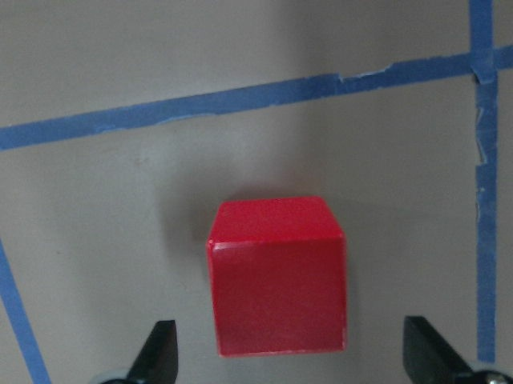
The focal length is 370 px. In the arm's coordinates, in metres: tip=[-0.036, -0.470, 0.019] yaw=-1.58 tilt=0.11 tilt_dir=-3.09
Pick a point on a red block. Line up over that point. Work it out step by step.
Red block: pixel (276, 250)
Going straight down, the gripper lands at: (287, 326)
Gap right in the image: about -0.005 m
Gap up in the image: about 0.043 m
Image right, in the arm's axes = (cos(yaw), sin(yaw)) = (cos(-1.58), sin(-1.58)) = (-0.009, -1.000)
Image up, in the arm's axes = (-sin(yaw), cos(yaw)) = (1.000, -0.009)
Move = gap right * image right + gap up * image up = -0.005 * (-0.009, -1.000) + 0.043 * (1.000, -0.009) = (0.043, 0.005) m
Target = tip + move = (-0.036, -0.470) + (0.043, 0.005) = (0.007, -0.465) m
Length of the move = sqrt(0.043^2 + 0.005^2) = 0.043 m
Lined up before moving (within 0.02 m)? 0.043 >= 0.02, so no
